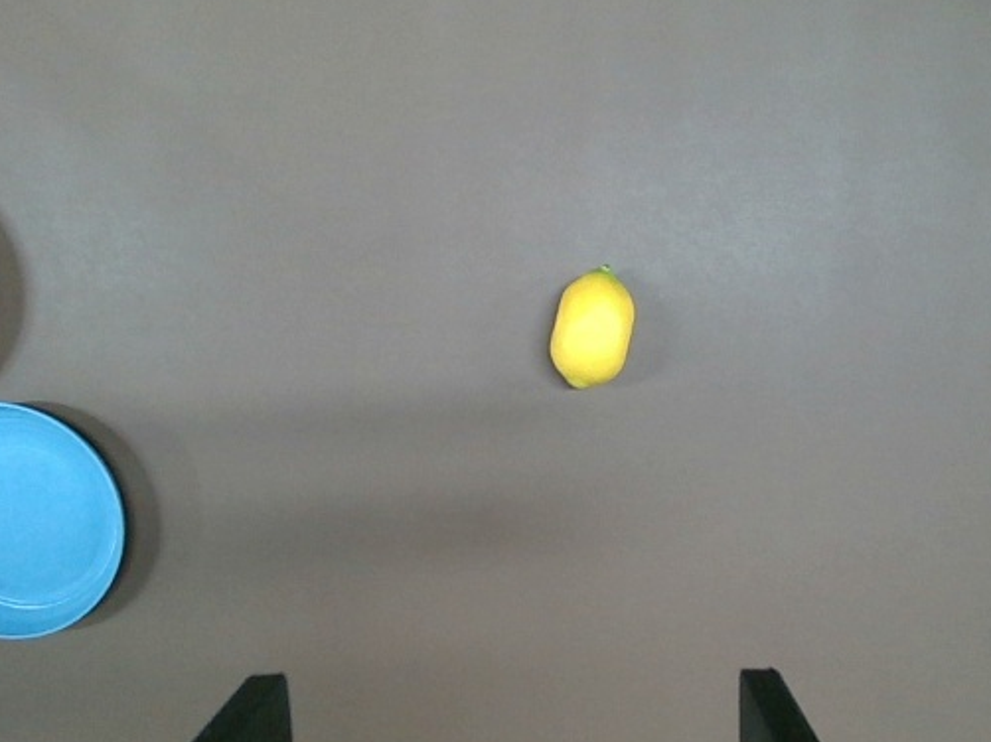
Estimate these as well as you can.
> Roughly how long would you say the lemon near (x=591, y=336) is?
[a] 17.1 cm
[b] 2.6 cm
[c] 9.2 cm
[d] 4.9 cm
c
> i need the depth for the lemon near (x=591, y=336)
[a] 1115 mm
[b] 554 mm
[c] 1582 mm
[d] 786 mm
b
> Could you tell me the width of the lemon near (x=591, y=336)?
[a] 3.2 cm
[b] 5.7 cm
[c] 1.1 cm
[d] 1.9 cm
b
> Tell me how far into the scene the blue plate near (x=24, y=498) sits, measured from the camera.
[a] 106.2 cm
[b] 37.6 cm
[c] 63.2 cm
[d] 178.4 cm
c
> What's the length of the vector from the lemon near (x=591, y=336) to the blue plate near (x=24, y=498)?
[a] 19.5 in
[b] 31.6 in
a
